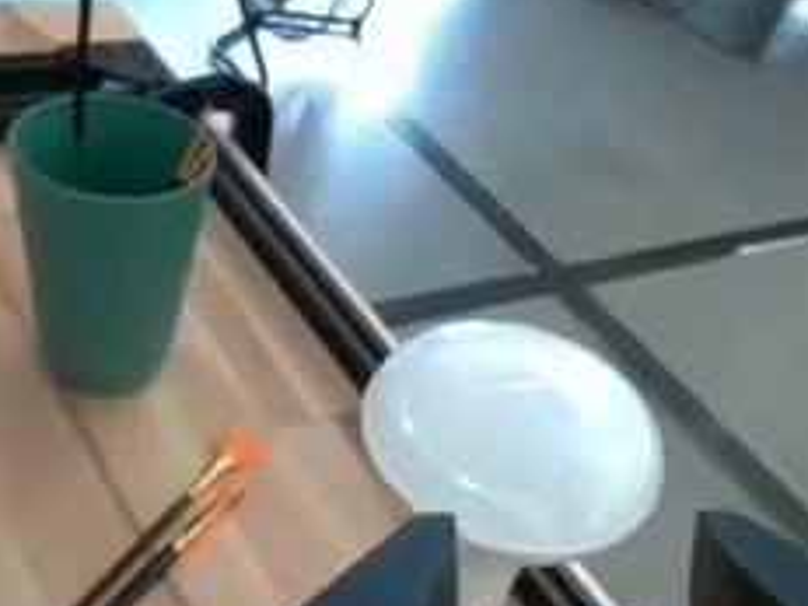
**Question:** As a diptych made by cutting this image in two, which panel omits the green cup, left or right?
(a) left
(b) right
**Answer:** (b)

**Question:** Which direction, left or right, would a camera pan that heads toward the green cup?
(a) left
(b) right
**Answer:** (a)

